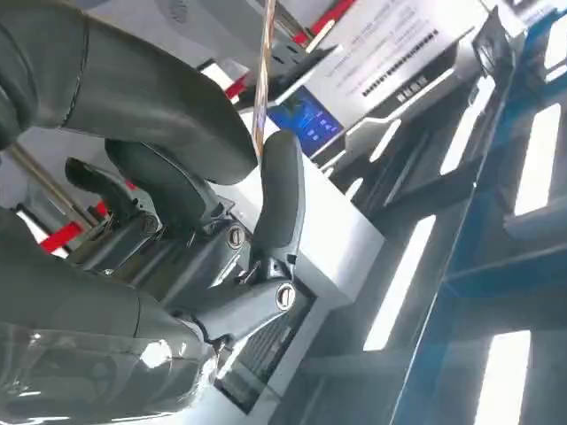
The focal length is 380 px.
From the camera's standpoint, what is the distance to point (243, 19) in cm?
141.0

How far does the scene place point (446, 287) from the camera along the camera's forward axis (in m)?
2.428

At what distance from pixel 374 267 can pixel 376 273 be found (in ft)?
0.330

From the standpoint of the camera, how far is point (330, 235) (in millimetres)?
3528

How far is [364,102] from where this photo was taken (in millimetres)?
5197

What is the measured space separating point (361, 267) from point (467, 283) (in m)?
1.176

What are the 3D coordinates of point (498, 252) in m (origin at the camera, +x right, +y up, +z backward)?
(1.350, -0.255, -2.480)

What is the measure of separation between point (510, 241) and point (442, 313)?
656mm

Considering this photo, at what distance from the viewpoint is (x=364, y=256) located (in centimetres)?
355.2

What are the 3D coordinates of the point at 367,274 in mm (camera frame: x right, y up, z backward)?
(743, -560, -3474)

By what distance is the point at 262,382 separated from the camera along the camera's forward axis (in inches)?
118.02

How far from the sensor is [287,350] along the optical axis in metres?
3.142

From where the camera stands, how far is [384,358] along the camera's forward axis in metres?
2.572

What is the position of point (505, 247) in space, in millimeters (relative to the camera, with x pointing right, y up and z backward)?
(1392, -221, -2477)

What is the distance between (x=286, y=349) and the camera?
3140 mm

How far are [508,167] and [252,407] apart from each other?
2709 millimetres
